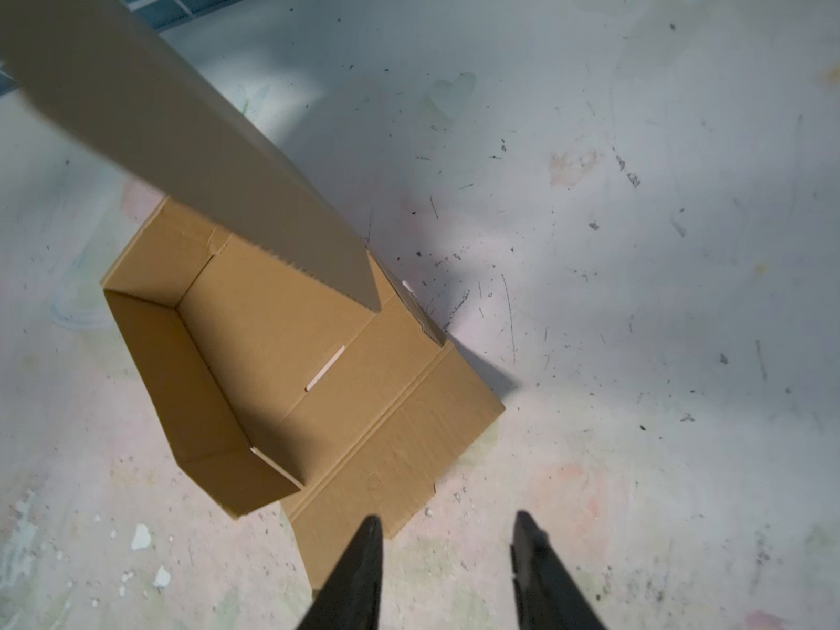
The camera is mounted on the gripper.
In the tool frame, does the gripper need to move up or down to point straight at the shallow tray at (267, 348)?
down
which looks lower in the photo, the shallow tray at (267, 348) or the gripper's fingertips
the gripper's fingertips
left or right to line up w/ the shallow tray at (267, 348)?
left
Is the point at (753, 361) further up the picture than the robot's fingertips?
yes
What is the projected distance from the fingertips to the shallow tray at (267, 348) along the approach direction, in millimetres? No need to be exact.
approximately 165 millimetres
